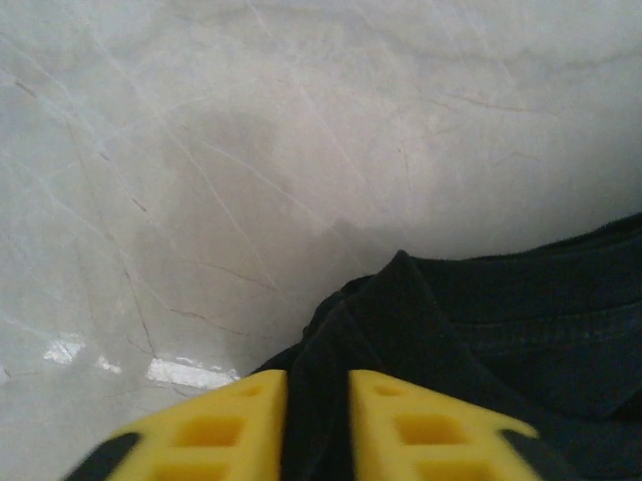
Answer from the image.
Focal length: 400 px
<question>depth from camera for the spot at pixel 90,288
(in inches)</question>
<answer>Depth: 4 in.</answer>
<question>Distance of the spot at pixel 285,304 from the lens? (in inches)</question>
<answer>Depth: 5 in.</answer>
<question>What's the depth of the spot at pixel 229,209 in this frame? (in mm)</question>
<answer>That's 116 mm.</answer>
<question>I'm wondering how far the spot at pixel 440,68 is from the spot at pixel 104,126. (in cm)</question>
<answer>Roughly 10 cm in a straight line.</answer>
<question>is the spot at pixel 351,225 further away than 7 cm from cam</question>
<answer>yep</answer>
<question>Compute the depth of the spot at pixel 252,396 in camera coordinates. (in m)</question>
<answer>Roughly 0.08 m.</answer>
